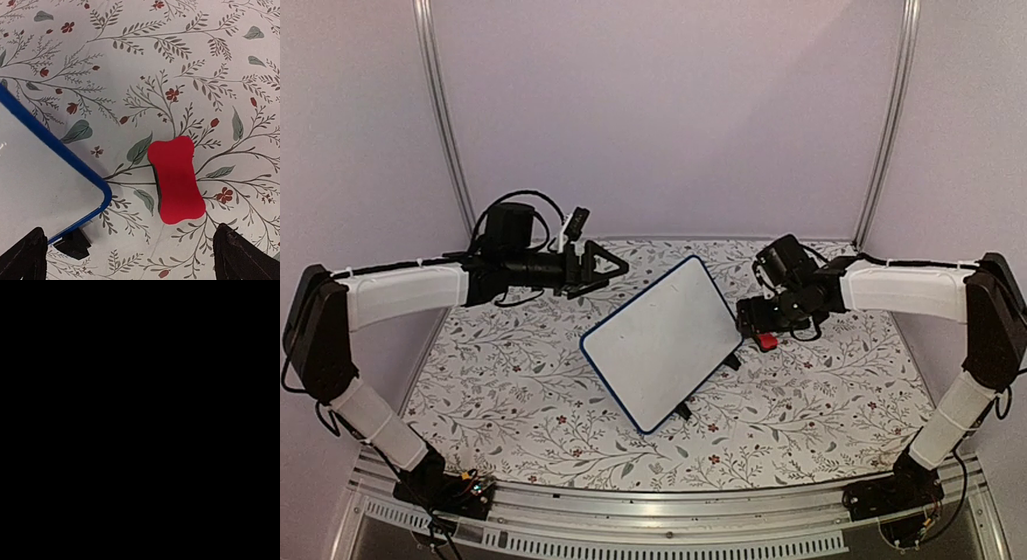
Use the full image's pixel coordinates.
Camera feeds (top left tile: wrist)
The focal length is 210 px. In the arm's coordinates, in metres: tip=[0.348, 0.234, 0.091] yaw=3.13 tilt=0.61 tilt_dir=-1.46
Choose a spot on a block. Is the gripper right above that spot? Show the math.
Block: at (176, 180)
Going straight down, the gripper lands at: (137, 207)
Gap right in the picture: about 0.032 m
Gap up in the picture: about 0.025 m
Picture right, in the arm's axes = (cos(yaw), sin(yaw)) = (cos(3.13), sin(3.13)) = (-1.000, 0.012)
Picture up, in the arm's axes = (-sin(yaw), cos(yaw)) = (-0.012, -1.000)
Move = gap right * picture right + gap up * picture up = 0.032 * (-1.000, 0.012) + 0.025 * (-0.012, -1.000) = (-0.032, -0.025) m
New position = tip + move = (0.348, 0.234) + (-0.032, -0.025) = (0.316, 0.209) m
Distance to move = sqrt((-0.032)^2 + (-0.025)^2) = 0.041 m
Lined up (within 0.02 m)? 0.041 >= 0.02, so no
